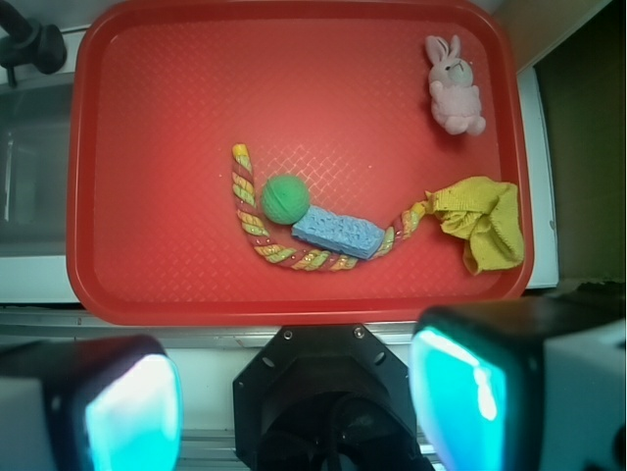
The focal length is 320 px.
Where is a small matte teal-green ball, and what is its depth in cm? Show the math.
Location: (285, 199)
Endpoints: (285, 175), (285, 225)
Size in the image = 225 − 175 = 50 px
Actual size ≈ 4.1 cm
Depth = focal length × actual size ÷ size in the image = 320 × 4.1 ÷ 50 = 26.2 cm
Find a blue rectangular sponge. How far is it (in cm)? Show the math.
Location: (338, 235)
Endpoints: (300, 221), (380, 244)
Size in the image = √((380 − 300)² + (244 − 221)²) = 83 px
Actual size ≈ 6.9 cm
Depth = focal length × actual size ÷ size in the image = 320 × 6.9 ÷ 83 = 26.6 cm
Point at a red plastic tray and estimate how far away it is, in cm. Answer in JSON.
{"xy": [158, 88], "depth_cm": 29.1}
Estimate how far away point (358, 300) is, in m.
0.282
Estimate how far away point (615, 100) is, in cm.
22.6
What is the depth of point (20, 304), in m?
0.280
